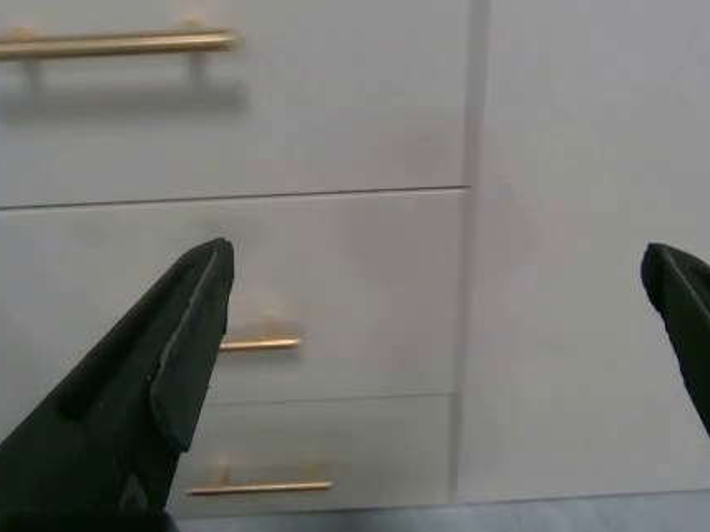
Determine the distance from the point at [287, 226] to the point at [561, 453]. I need it in centimeters. Reply in plain English.
Best guess: 48.6 cm.
Depth to the point at [287, 226], please. I need it in centimeters. Reply in plain English.
Around 40.9 cm.
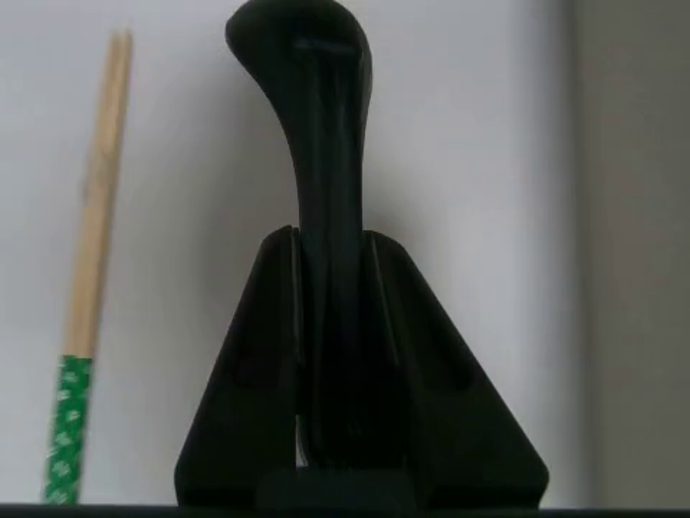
Determine the distance from the point at [623, 154] to the point at [584, 458]. I need it in centimeters. Reply in plain English.
Best guess: 13.2 cm.
Depth to the point at [216, 245], please. I need it in centimeters. Reply in plain English.
Around 22.7 cm.
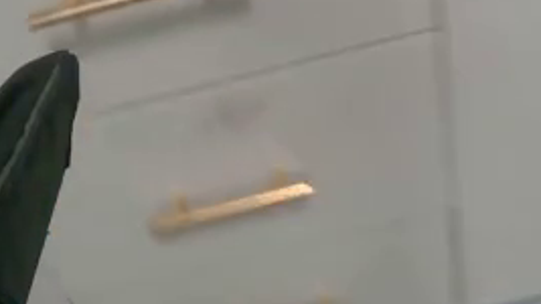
Determine the distance from the point at [114, 132] to the point at [529, 92]. I need it in centimeters. Reply in plain English.
Best guess: 41.3 cm.
Depth to the point at [327, 118], please. I need it in centimeters. Reply in plain English.
Around 63.9 cm.
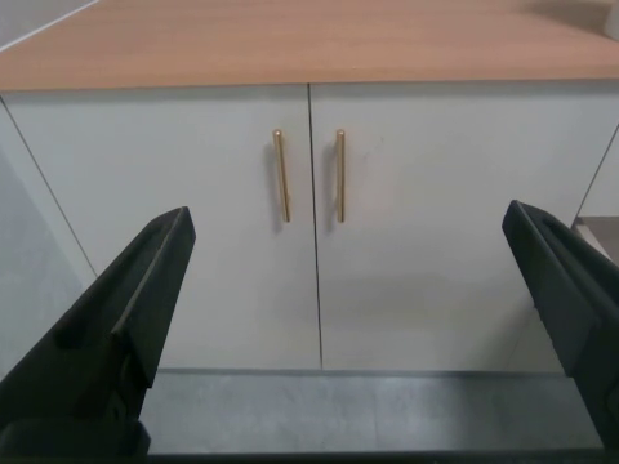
Determine the distance from the point at [495, 357] to the point at [476, 357]. I need it in centimeters. Reply in plain English.
Best guess: 4.4 cm.
Depth to the point at [239, 115], please. I need it in centimeters. Reply in plain English.
Around 55.7 cm.
